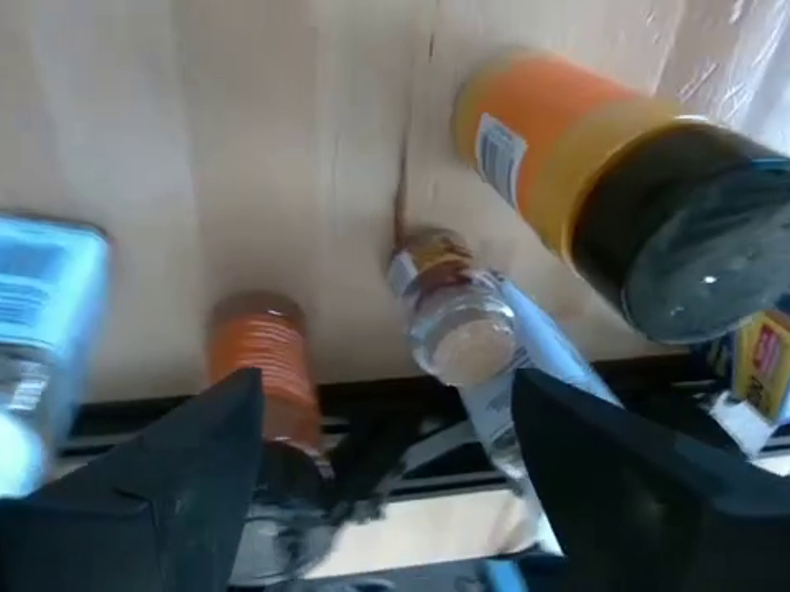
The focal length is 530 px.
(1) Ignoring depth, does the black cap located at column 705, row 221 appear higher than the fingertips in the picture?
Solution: yes
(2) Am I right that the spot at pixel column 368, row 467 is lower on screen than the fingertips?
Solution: yes
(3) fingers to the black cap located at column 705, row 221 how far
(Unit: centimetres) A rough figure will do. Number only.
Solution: 7
